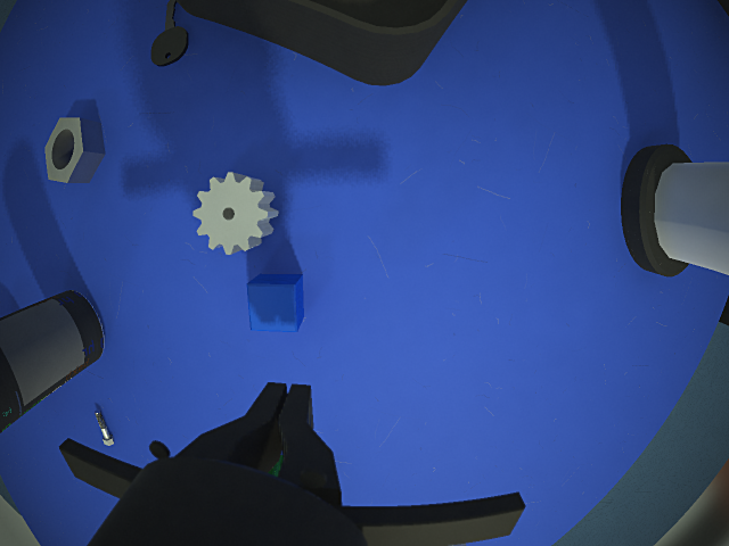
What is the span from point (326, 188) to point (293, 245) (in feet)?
0.106

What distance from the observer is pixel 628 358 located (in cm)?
17.9

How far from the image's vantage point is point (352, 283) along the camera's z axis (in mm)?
160

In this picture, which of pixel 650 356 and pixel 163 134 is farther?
pixel 650 356

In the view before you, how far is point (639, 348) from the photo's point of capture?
0.177 meters

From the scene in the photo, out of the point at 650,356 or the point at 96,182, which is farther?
the point at 650,356

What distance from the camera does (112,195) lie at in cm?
14.5

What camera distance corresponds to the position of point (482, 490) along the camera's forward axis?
198mm

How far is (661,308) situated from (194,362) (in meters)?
0.332

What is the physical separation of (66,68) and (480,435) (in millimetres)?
389

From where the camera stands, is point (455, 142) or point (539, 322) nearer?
point (455, 142)

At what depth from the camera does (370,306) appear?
0.535 feet

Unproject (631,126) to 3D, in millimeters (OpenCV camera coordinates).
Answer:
(176, -96, 143)

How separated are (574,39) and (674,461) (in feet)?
8.436

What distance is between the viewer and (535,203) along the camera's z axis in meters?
0.154

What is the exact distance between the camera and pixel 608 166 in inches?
5.88

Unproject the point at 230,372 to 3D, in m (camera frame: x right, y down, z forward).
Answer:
(-0.078, 0.058, 0.170)

